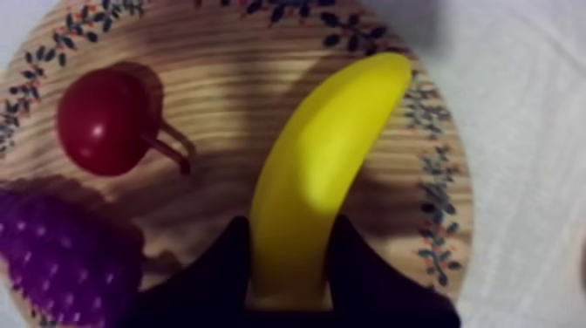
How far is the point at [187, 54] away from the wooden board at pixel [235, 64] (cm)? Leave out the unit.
2
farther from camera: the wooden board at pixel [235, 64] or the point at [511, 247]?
point at [511, 247]
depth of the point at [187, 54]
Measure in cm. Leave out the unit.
14
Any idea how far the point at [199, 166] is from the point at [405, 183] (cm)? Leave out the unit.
10
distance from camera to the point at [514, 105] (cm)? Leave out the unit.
16
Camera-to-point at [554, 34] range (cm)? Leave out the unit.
15
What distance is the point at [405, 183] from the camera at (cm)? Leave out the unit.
16
